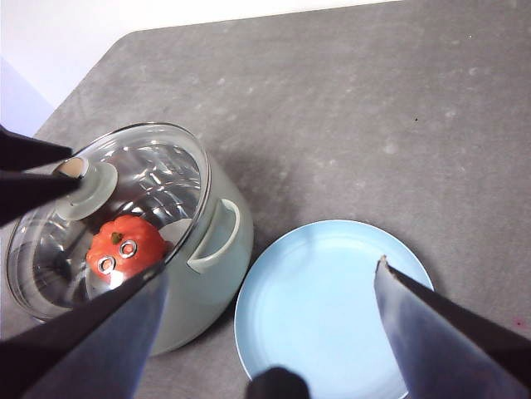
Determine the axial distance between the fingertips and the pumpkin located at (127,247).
Close to 22 centimeters.
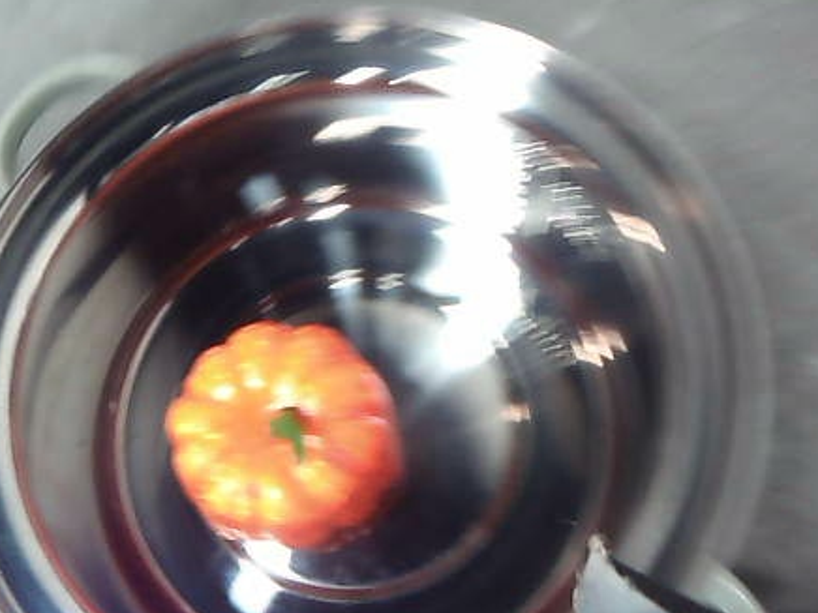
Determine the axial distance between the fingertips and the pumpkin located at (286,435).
Close to 14 centimeters.
